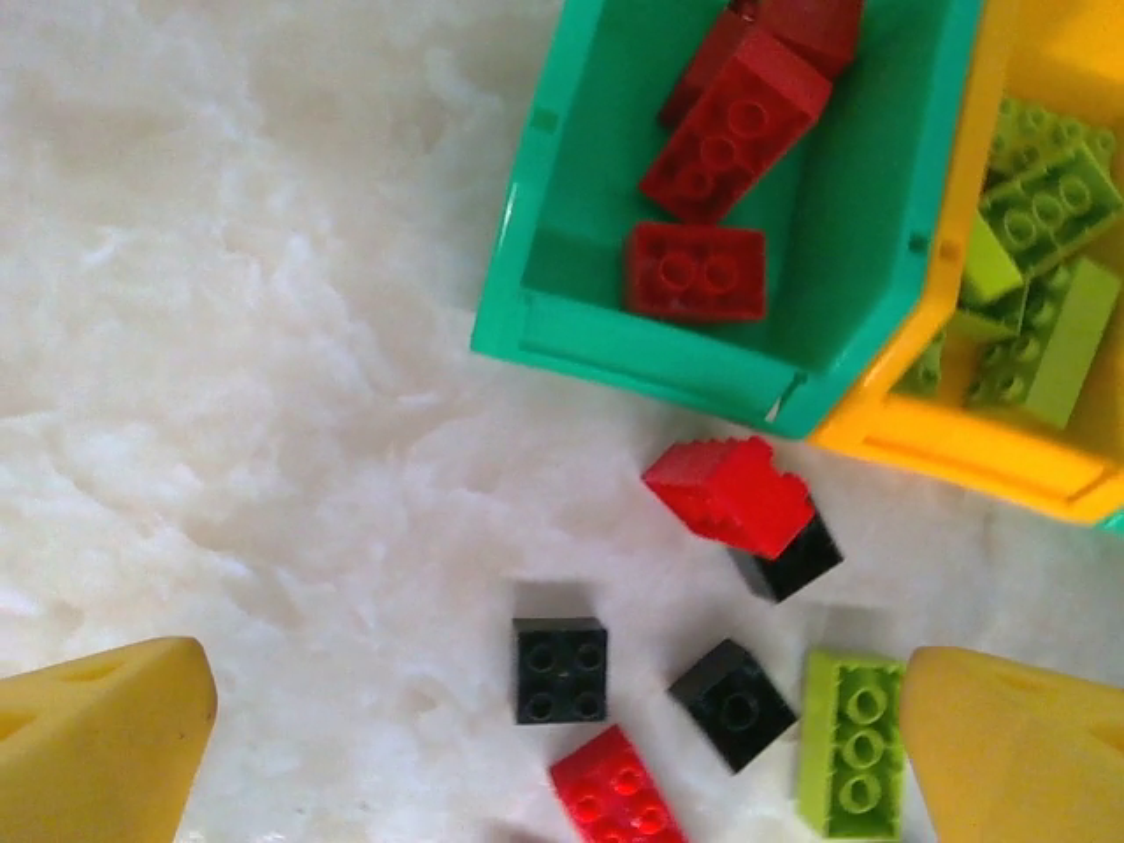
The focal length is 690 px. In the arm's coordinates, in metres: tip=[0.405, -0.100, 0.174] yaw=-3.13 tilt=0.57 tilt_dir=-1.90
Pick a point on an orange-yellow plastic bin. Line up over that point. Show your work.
Orange-yellow plastic bin: at (984, 464)
Going straight down, the gripper lands at: (462, 557)
Gap right in the picture: about 0.181 m
Gap up in the picture: about 0.035 m
Picture right, in the arm's axes = (cos(yaw), sin(yaw)) = (cos(-3.13), sin(-3.13)) = (-1.000, -0.012)
Picture up, in the arm's axes = (-sin(yaw), cos(yaw)) = (0.012, -1.000)
Move = gap right * picture right + gap up * picture up = 0.181 * (-1.000, -0.012) + 0.035 * (0.012, -1.000) = (-0.181, -0.037) m
New position = tip + move = (0.405, -0.100) + (-0.181, -0.037) = (0.224, -0.137) m
Length of the move = sqrt((-0.181)^2 + (-0.037)^2) = 0.185 m
Lined up before moving (within 0.02 m)? 0.185 >= 0.02, so no
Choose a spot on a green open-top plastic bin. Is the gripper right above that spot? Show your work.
Green open-top plastic bin: at (703, 366)
Going straight down, the gripper lands at: (462, 557)
Gap right in the picture: about 0.074 m
Gap up in the picture: about 0.065 m
Picture right, in the arm's axes = (cos(yaw), sin(yaw)) = (cos(-3.13), sin(-3.13)) = (-1.000, -0.012)
Picture up, in the arm's axes = (-sin(yaw), cos(yaw)) = (0.012, -1.000)
Move = gap right * picture right + gap up * picture up = 0.074 * (-1.000, -0.012) + 0.065 * (0.012, -1.000) = (-0.073, -0.066) m
New position = tip + move = (0.405, -0.100) + (-0.073, -0.066) = (0.332, -0.166) m
Length of the move = sqrt((-0.073)^2 + (-0.066)^2) = 0.098 m
Lined up (within 0.02 m)? 0.098 >= 0.02, so no
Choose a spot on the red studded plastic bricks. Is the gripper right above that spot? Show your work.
Red studded plastic bricks: at (699, 273)
Going straight down, the gripper lands at: (462, 557)
Gap right in the picture: about 0.080 m
Gap up in the picture: about 0.102 m
Picture right, in the arm's axes = (cos(yaw), sin(yaw)) = (cos(-3.13), sin(-3.13)) = (-1.000, -0.012)
Picture up, in the arm's axes = (-sin(yaw), cos(yaw)) = (0.012, -1.000)
Move = gap right * picture right + gap up * picture up = 0.080 * (-1.000, -0.012) + 0.102 * (0.012, -1.000) = (-0.079, -0.103) m
New position = tip + move = (0.405, -0.100) + (-0.079, -0.103) = (0.326, -0.203) m
Length of the move = sqrt((-0.079)^2 + (-0.103)^2) = 0.130 m
Lined up (within 0.02 m)? 0.130 >= 0.02, so no
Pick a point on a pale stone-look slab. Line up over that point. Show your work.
Pale stone-look slab: at (264, 352)
Going straight down, the gripper lands at: (462, 557)
Gap right in the picture: about -0.070 m
Gap up in the picture: about 0.073 m
Picture right, in the arm's axes = (cos(yaw), sin(yaw)) = (cos(-3.13), sin(-3.13)) = (-1.000, -0.012)
Picture up, in the arm's axes = (-sin(yaw), cos(yaw)) = (0.012, -1.000)
Move = gap right * picture right + gap up * picture up = -0.070 * (-1.000, -0.012) + 0.073 * (0.012, -1.000) = (0.071, -0.072) m
New position = tip + move = (0.405, -0.100) + (0.071, -0.072) = (0.476, -0.172) m
Length of the move = sqrt(0.071^2 + (-0.072)^2) = 0.101 m
Lined up before moving (within 0.02 m)? 0.101 >= 0.02, so no
